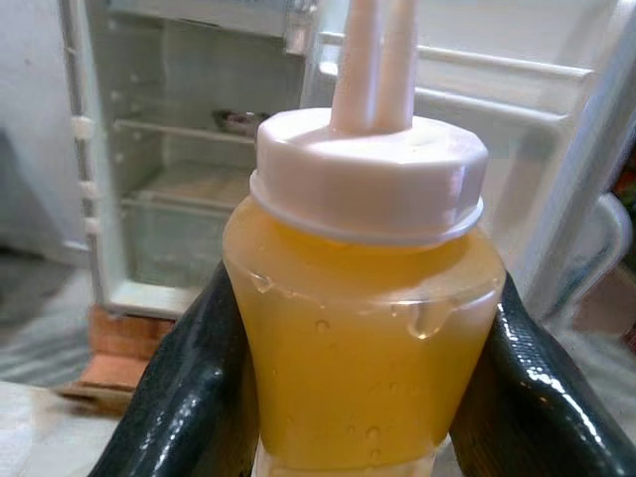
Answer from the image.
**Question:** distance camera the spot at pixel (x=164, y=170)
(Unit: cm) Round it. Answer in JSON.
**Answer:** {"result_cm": 101}

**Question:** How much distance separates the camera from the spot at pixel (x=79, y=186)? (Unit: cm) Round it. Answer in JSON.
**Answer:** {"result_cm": 78}

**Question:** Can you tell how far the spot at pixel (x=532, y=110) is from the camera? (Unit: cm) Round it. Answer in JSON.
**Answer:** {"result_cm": 44}

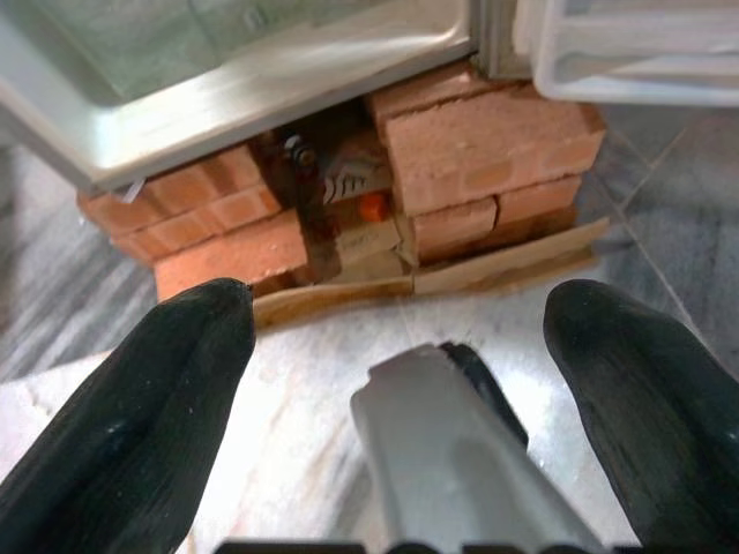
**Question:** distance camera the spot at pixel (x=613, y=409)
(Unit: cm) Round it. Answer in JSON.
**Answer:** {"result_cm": 8}

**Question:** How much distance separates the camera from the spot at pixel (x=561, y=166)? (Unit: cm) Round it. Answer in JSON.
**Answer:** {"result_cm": 48}

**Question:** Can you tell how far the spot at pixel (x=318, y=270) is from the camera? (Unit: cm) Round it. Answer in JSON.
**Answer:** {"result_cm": 62}

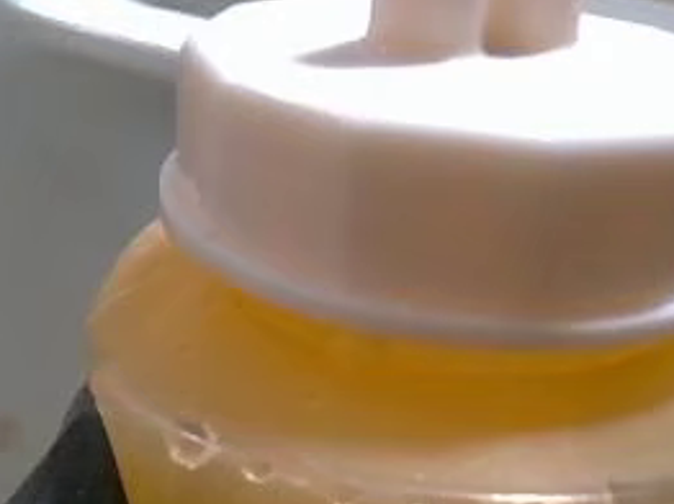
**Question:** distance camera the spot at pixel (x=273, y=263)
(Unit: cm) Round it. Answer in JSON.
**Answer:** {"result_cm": 6}

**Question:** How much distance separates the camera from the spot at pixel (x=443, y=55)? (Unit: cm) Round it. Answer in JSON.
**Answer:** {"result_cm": 6}

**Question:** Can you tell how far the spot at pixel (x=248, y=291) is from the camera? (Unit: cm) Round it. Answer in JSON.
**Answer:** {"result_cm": 6}

